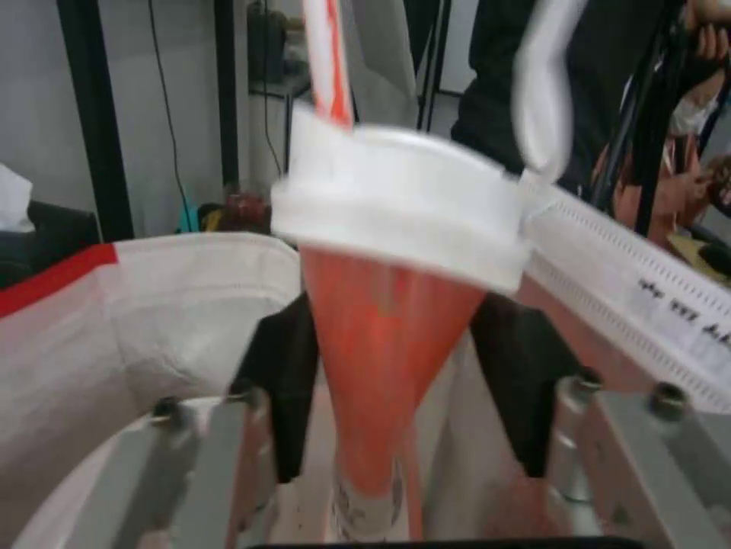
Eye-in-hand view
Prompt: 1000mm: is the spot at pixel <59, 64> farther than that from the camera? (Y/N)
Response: N

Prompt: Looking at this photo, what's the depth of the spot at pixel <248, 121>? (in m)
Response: Depth: 1.545m.

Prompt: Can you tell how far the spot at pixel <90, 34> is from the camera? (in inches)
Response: The depth is 23.6in.

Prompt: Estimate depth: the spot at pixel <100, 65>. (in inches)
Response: The depth is 24.6in.

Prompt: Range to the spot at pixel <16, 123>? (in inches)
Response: Somewhere near 24.3in.

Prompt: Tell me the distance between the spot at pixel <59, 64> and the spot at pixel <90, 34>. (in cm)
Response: About 12.7cm.

